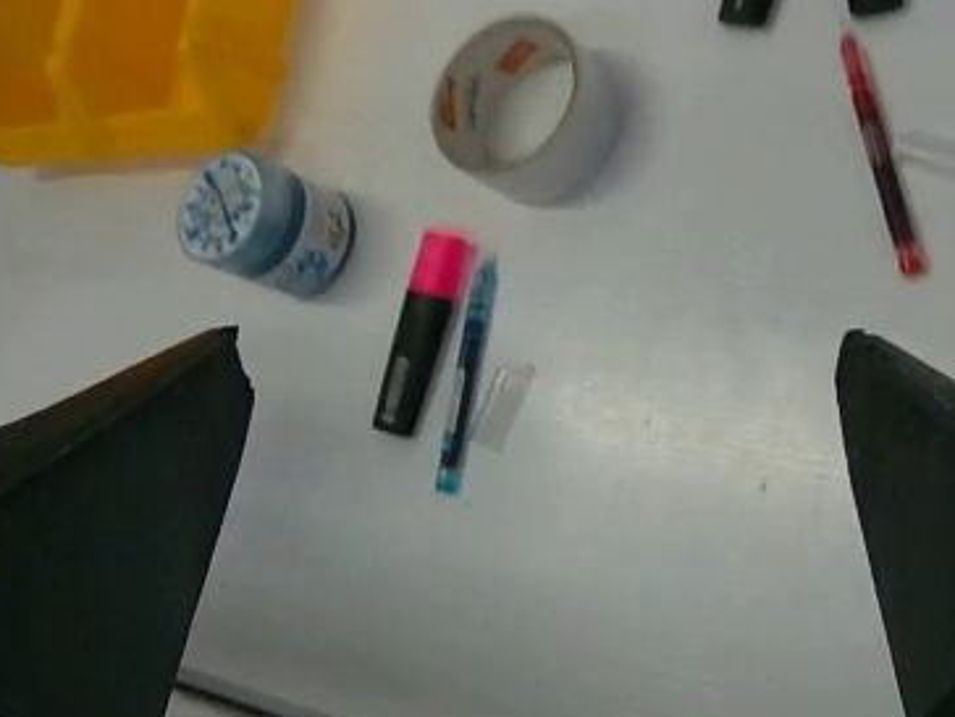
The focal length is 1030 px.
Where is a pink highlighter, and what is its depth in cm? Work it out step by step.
Position in the image: (447, 256)
Endpoints: (392, 431), (453, 232)
Size in the image = √((453 − 392)² + (431 − 232)²) = 208 px
Actual size ≈ 10.3 cm
Depth = focal length × actual size ÷ size in the image = 1030 × 10.3 ÷ 208 = 51.0 cm
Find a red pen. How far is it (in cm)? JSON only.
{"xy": [867, 111], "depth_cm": 44.6}
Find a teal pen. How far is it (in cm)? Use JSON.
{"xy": [478, 316], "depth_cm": 51.4}
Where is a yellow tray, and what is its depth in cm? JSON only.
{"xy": [127, 19], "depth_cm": 66.5}
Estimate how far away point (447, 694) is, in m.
0.468
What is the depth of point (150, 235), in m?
0.660
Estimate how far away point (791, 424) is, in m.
0.428
